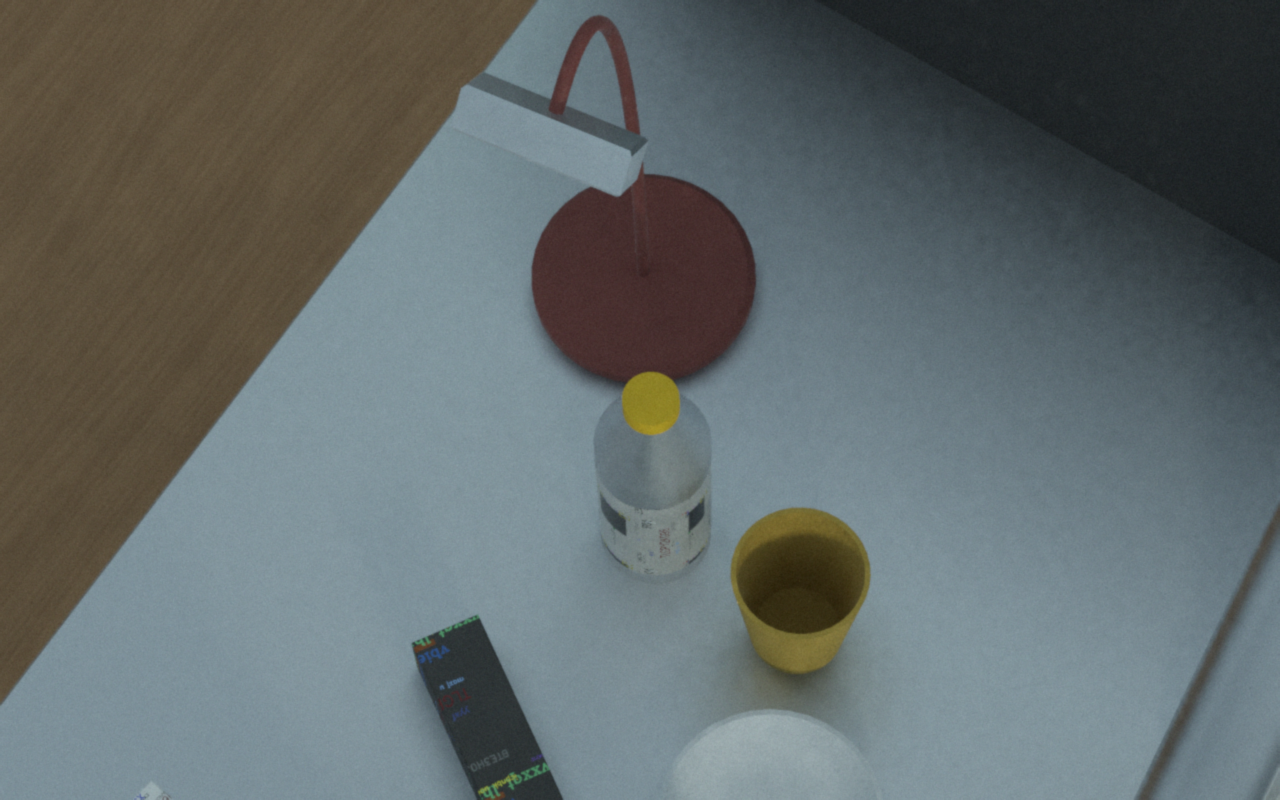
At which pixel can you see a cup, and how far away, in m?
(799, 586), 1.988 m

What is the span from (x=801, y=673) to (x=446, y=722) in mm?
202

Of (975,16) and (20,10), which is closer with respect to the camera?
(975,16)

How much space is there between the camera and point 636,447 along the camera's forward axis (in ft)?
6.065

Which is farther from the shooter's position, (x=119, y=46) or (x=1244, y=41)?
(x=119, y=46)

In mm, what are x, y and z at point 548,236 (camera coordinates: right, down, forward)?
(-53, -95, 2061)

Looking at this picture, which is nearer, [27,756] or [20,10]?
[27,756]

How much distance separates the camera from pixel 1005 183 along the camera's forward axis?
208.9 cm

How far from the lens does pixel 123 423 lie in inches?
108.08

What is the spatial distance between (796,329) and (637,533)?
19.6 cm

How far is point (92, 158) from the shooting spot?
9.300 feet

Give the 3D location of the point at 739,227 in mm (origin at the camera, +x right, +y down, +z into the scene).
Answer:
(58, -101, 2064)

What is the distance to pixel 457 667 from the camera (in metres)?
1.934

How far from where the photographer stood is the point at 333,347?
2.056 metres

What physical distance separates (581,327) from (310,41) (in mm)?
902

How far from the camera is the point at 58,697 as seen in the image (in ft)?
6.484

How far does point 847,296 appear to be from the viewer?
206.2cm

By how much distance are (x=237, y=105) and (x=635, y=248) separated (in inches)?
34.24
